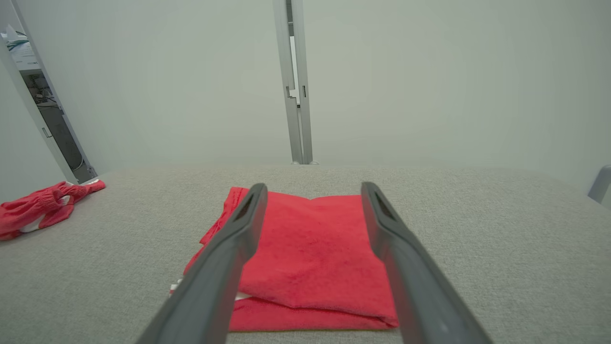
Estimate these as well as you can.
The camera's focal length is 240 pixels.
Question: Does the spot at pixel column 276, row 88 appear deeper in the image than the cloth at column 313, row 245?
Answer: yes

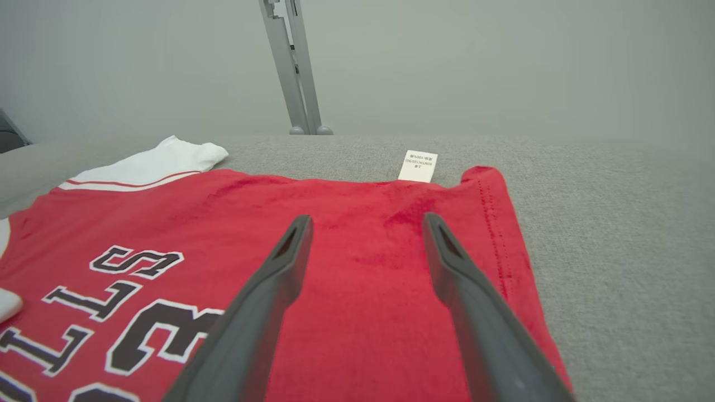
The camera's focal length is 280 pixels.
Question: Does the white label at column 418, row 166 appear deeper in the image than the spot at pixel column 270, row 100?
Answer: no

